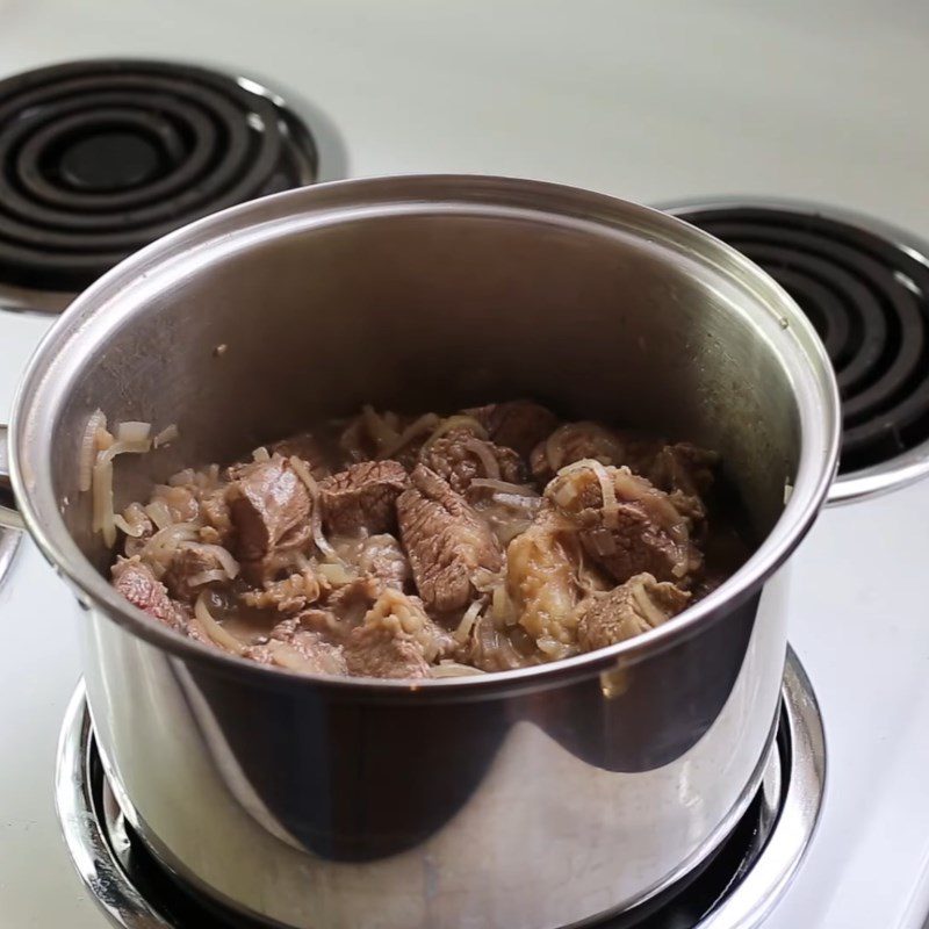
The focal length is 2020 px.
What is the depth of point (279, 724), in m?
0.469
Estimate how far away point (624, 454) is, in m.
0.635
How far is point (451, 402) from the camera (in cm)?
66.7
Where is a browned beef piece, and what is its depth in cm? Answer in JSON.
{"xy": [627, 525], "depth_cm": 58.8}
